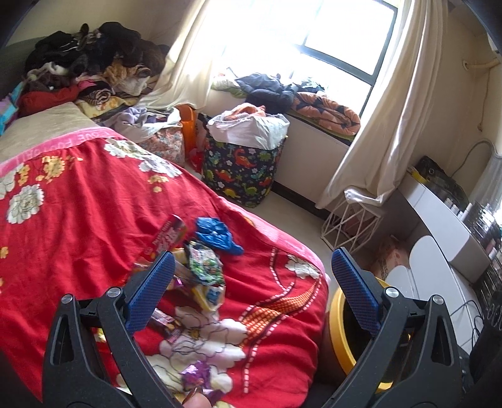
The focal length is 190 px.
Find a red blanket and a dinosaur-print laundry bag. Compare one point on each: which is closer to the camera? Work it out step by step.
Red blanket: at (259, 342), depth ~ 19.9 cm
Dinosaur-print laundry bag: at (237, 172), depth ~ 119.2 cm
Compare the depths: 19.9 < 119.2
Closer: red blanket
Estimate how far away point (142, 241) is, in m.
0.249
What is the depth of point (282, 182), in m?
1.590
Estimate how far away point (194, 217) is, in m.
0.329
